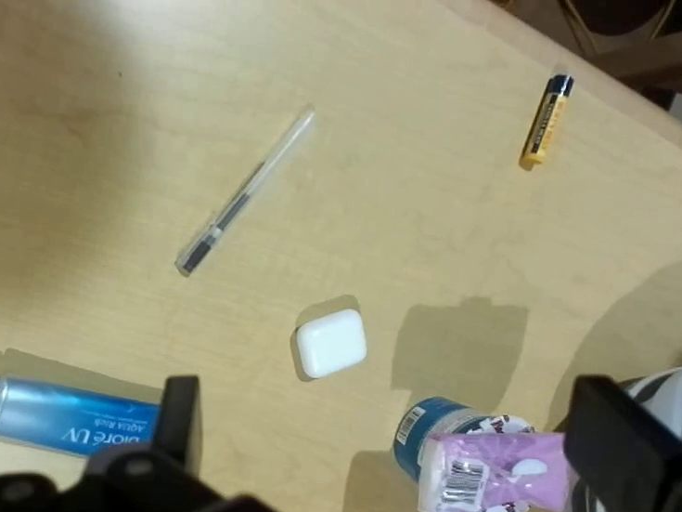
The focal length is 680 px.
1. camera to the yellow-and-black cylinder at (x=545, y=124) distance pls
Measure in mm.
530 mm.
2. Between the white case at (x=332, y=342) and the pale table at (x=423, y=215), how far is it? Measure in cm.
12.2 cm.
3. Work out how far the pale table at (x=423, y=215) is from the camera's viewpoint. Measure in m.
0.521 m.
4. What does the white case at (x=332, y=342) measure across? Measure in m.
0.055 m.
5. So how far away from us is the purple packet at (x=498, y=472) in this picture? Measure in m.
0.459 m.
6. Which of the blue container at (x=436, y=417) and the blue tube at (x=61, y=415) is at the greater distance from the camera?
The blue container.
